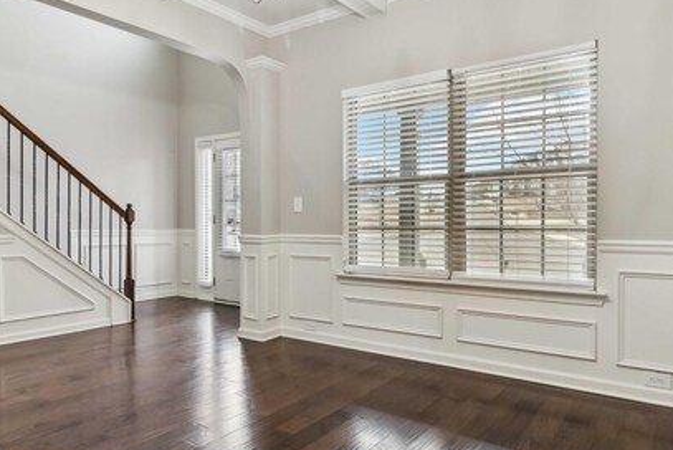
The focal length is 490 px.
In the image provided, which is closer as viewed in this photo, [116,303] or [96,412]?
[96,412]

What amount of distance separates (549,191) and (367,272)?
59.2 inches

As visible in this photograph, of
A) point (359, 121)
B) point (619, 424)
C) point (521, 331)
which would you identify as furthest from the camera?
point (359, 121)

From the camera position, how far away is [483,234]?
3.48 metres

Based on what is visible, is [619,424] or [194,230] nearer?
[619,424]

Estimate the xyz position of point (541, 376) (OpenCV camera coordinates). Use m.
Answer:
(1.36, 1.02, 3.29)

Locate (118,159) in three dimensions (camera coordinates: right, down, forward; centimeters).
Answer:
(-293, -87, 638)

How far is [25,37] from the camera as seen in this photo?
5.48 metres

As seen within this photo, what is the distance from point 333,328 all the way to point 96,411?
206 cm

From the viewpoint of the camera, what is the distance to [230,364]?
11.9 feet

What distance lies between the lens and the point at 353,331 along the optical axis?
414 centimetres

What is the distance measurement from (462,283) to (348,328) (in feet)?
3.64

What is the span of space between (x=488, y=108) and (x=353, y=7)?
130 cm

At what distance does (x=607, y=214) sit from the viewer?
3070 mm

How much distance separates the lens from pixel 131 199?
6536 millimetres

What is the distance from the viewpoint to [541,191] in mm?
3246

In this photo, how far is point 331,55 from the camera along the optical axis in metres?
4.24

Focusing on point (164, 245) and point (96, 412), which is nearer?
point (96, 412)

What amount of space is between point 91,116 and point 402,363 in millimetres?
4973

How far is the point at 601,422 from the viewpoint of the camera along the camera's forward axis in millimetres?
2679

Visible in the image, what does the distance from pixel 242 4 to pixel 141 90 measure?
10.8 ft

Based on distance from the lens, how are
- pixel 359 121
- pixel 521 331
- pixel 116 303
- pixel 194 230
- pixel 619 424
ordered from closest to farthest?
pixel 619 424 < pixel 521 331 < pixel 359 121 < pixel 116 303 < pixel 194 230

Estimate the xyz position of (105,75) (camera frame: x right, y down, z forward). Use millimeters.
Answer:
(-3035, -1950, 6255)
